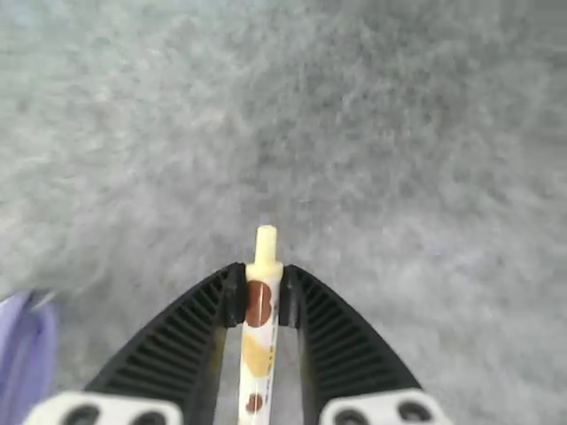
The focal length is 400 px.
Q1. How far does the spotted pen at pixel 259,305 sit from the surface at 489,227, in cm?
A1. Approx. 7.9 cm

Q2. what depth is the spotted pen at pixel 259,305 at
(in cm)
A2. Approx. 12.1 cm

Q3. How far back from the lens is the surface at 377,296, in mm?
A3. Approx. 144 mm

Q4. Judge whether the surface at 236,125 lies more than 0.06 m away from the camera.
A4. Yep

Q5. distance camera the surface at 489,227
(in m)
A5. Approx. 0.132 m

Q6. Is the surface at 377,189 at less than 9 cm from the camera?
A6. Nope

